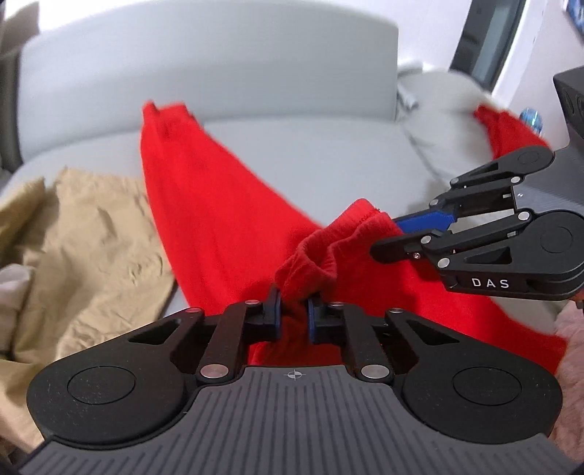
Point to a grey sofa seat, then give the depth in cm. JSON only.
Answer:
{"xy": [329, 154], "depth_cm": 40.8}

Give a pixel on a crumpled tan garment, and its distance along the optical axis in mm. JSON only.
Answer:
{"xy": [84, 234], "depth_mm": 219}

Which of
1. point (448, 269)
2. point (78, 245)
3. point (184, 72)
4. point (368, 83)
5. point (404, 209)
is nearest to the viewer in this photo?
point (448, 269)

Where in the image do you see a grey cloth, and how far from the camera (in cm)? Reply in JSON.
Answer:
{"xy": [445, 121], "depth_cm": 48.0}

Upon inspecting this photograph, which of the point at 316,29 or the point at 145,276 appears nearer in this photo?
the point at 145,276

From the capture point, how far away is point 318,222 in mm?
301

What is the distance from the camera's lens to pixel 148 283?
206 millimetres

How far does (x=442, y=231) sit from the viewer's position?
15.3cm

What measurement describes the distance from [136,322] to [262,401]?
0.169 m

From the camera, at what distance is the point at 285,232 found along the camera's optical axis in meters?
0.267

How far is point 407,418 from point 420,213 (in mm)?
164

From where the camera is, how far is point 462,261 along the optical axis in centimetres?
12.4

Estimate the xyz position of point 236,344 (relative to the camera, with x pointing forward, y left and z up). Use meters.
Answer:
(0.073, 0.018, -0.033)

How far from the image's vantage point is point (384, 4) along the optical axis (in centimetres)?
52.4

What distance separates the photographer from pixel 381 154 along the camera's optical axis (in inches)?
17.26

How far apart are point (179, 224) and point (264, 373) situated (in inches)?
8.91

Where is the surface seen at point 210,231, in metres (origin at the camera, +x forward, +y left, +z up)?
(0.257, 0.087, 0.000)

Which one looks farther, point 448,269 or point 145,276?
point 145,276

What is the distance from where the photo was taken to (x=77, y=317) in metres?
0.148
